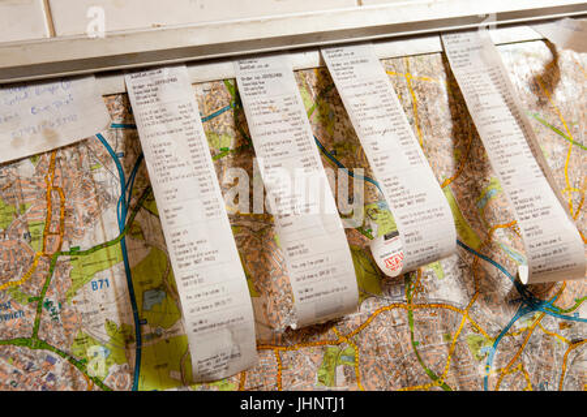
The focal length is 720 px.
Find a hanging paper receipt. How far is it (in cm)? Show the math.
Position in the image: (193, 223)
Opposite edges: (157, 69), (232, 374)
Apparent size = sqrt((232 - 157)^2 + (374 - 69)^2) = 314 px
Real size: about 29.0 cm
Depth = focal length * real size / apparent size = 720 * 29.0 / 314 = 66.5 cm
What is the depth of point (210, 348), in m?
0.647
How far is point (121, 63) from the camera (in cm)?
68.9
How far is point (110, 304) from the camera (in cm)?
67.7
